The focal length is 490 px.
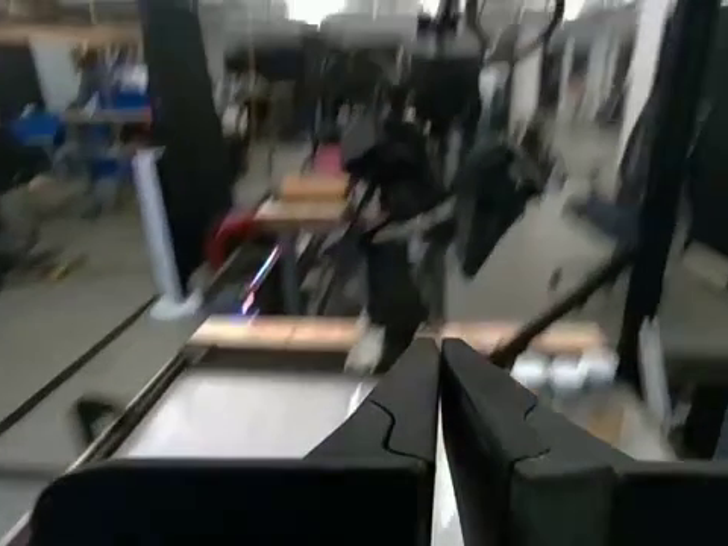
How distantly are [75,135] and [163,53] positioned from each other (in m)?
2.279

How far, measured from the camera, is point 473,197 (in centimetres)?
34.4

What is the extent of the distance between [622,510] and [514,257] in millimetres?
3583

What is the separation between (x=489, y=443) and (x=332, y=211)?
1.872 metres

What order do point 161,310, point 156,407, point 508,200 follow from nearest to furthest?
point 508,200, point 156,407, point 161,310

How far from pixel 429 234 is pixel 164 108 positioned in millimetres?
2920

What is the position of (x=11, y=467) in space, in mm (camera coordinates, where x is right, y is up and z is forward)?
(-1336, -741, 1933)

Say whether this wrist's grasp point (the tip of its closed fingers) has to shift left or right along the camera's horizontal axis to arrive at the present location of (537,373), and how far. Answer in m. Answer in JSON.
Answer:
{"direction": "right", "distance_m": 0.201}

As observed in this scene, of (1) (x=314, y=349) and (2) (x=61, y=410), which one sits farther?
(2) (x=61, y=410)

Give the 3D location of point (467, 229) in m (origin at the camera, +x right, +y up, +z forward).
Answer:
(0.075, 0.031, 0.348)

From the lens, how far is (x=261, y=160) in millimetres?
4259

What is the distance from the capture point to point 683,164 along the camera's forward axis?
58.7 centimetres

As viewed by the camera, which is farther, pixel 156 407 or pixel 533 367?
pixel 156 407

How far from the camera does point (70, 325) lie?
3044 millimetres

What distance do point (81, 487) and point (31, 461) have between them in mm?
2410

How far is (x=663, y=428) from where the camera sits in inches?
25.45

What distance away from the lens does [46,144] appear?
4404 millimetres

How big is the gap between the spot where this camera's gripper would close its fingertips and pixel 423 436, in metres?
0.045

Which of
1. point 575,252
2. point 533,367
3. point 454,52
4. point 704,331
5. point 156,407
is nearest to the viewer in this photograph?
point 454,52

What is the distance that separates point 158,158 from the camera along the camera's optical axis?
2851 mm

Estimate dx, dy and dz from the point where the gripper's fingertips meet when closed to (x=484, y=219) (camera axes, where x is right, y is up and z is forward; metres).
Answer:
(0.069, 0.058, 0.238)

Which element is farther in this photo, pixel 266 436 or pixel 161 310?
pixel 161 310

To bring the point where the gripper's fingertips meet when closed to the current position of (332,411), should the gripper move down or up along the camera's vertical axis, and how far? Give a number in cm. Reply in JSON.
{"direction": "down", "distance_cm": 18.5}

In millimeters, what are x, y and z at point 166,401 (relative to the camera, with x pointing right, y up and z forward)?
(-305, -198, 777)

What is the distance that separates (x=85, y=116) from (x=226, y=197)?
2164mm

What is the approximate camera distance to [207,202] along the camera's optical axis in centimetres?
323.1

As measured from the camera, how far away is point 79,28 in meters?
4.324
